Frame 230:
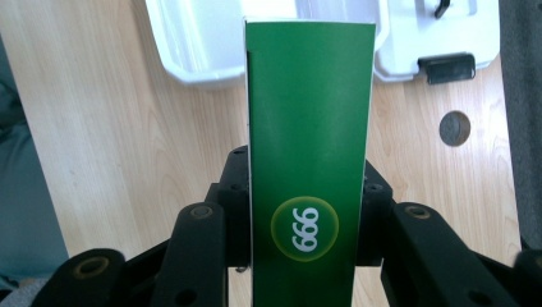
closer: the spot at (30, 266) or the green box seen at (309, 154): The green box seen at (309, 154)
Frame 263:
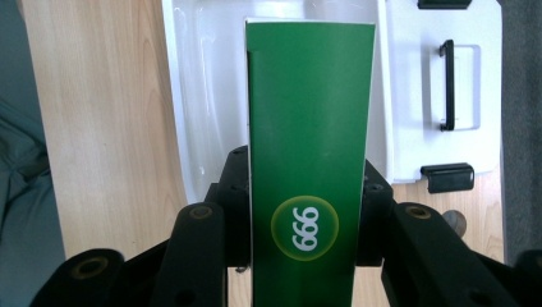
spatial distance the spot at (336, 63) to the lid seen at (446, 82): 32.6 centimeters
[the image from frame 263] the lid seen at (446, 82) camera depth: 32.2 centimeters
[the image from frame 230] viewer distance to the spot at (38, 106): 29.8 centimeters
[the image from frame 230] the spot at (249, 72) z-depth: 6.4 centimeters
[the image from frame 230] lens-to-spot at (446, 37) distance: 33.7 centimeters
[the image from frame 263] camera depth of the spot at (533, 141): 111.5 centimeters
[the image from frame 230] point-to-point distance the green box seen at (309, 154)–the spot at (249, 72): 2.4 centimeters
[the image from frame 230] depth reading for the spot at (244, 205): 7.9 centimeters
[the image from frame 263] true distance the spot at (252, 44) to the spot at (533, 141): 149.8 centimeters
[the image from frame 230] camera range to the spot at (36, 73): 29.5 centimeters
